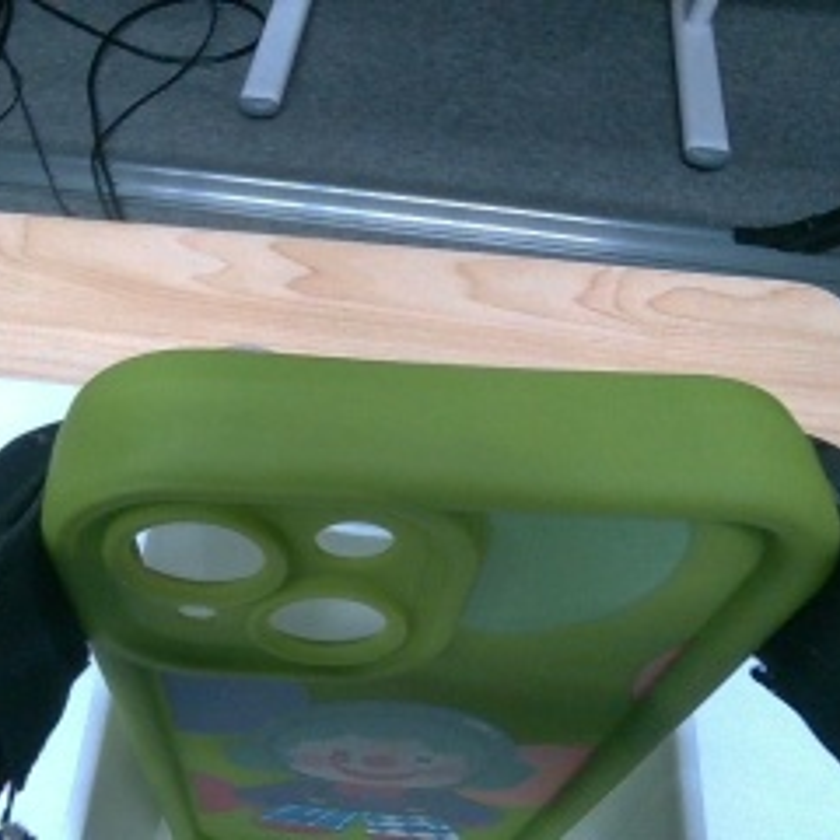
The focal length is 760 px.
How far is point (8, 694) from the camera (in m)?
0.070
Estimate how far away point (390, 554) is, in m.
0.073
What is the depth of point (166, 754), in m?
0.112
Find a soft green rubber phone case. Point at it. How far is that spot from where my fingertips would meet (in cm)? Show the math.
Where the fingertips would meet: pixel (391, 462), depth ≈ 11.2 cm
Soft green rubber phone case: pixel (428, 572), depth ≈ 7.3 cm
Ahead = object depth − fingertip depth = 7.3 − 11.2 = -3.9 cm
Right of the fingertips ≈ 0.1 cm
Down from the fingertips ≈ 0.8 cm
Distance = √(ahead² + right² + down²) = √((-3.9)² + 0.1² + 0.8²) = 4.0 cm
